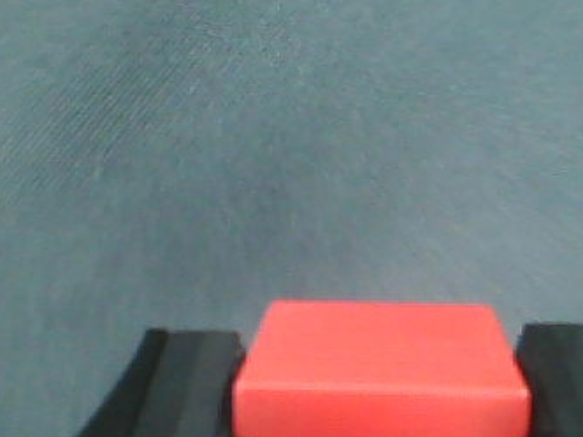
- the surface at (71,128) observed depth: 34.0 centimetres.
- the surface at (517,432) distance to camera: 10.1 centimetres.
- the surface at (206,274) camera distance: 32.6 centimetres.
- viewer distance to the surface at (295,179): 33.5 centimetres.
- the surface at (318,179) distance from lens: 33.5 centimetres.
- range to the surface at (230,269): 32.7 centimetres.
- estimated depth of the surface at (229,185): 33.4 centimetres.
